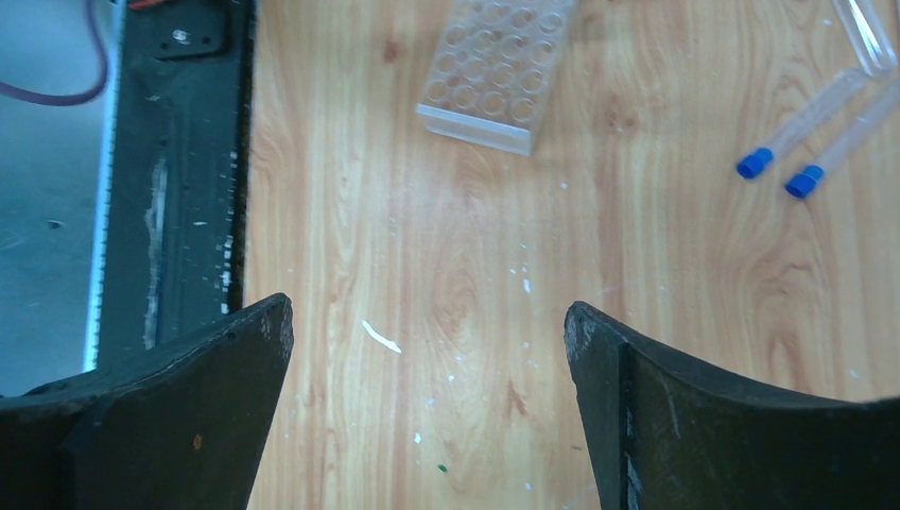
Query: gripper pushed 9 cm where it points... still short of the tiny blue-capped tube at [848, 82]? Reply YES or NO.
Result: YES
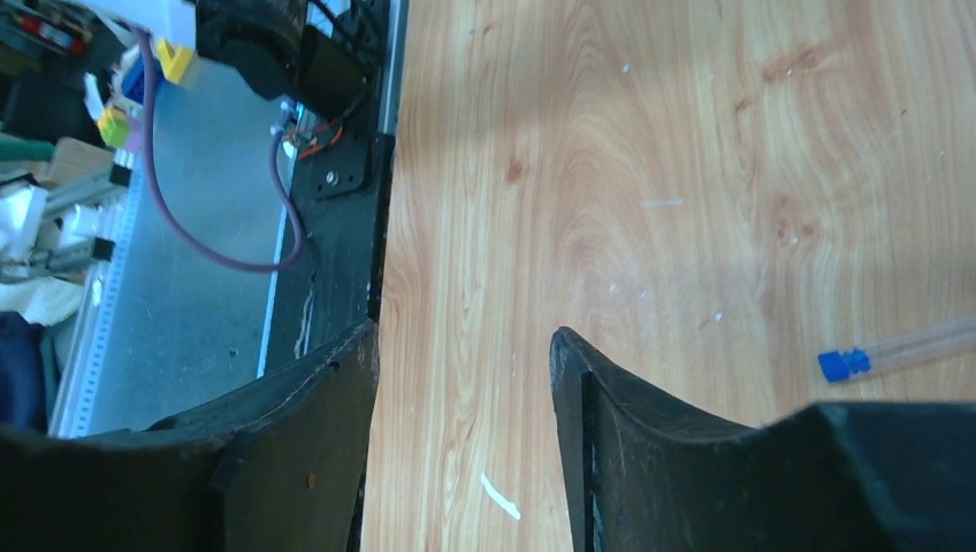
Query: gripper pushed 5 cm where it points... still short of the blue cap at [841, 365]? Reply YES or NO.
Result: NO
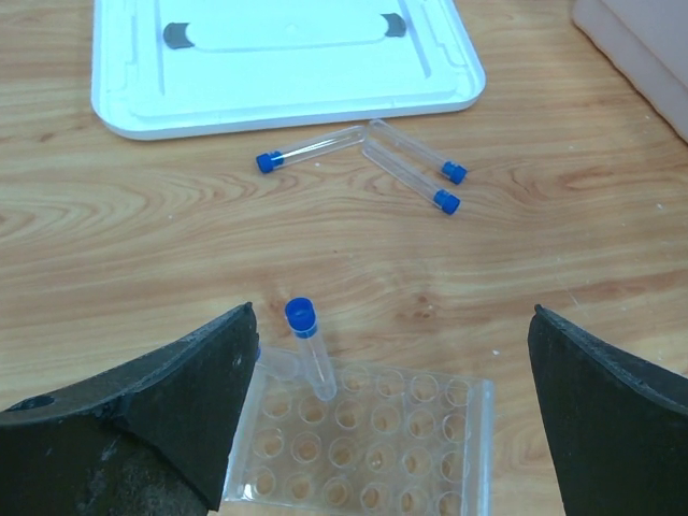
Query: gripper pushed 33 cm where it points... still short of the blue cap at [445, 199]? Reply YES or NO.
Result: NO
